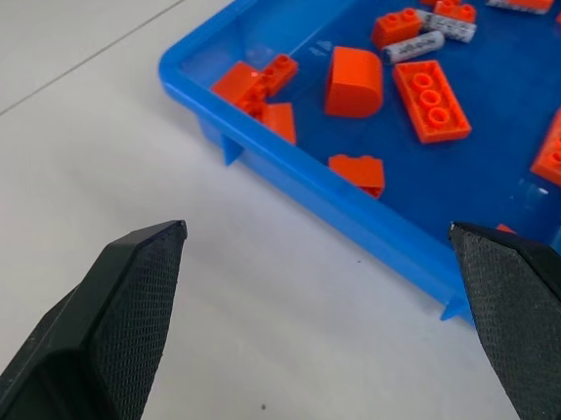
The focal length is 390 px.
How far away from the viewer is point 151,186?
20.7 cm

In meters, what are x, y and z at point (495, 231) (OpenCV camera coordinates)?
(0.048, 0.005, 0.084)

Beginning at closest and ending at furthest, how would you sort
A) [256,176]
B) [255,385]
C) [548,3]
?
[255,385]
[256,176]
[548,3]

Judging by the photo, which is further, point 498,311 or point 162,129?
point 162,129

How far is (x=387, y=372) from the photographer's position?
0.177 m

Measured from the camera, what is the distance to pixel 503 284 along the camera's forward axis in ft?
0.255

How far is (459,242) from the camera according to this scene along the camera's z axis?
90mm

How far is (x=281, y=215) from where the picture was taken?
0.204m

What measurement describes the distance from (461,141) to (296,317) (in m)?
0.150

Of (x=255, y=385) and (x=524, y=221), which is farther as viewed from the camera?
(x=524, y=221)

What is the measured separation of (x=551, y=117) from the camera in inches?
9.80

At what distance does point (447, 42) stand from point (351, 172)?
14.9 cm

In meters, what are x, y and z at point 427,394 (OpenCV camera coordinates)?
(0.067, 0.084, 0.174)

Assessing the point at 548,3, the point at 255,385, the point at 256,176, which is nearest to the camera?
the point at 255,385

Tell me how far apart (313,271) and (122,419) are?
136 millimetres

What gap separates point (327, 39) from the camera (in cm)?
27.4

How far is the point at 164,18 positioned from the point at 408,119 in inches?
7.03

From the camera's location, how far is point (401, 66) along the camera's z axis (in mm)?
252

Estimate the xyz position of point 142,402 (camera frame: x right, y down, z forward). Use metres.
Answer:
(-0.026, 0.037, 0.073)

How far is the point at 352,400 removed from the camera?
0.562ft

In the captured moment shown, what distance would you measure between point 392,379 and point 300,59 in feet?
0.675

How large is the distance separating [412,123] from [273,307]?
144mm

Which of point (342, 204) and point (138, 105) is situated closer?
point (342, 204)
